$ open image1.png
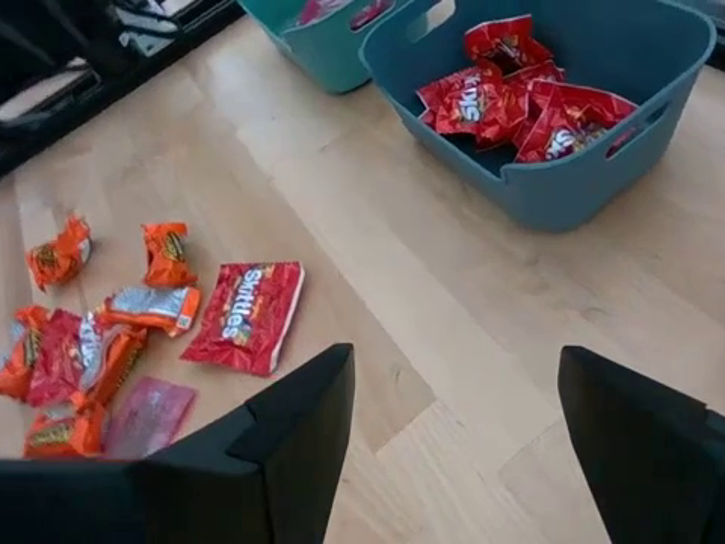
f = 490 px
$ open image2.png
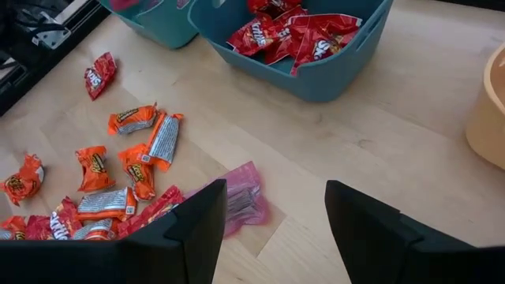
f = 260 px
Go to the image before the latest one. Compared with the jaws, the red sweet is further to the right in the image.
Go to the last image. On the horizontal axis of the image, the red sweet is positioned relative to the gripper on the left.
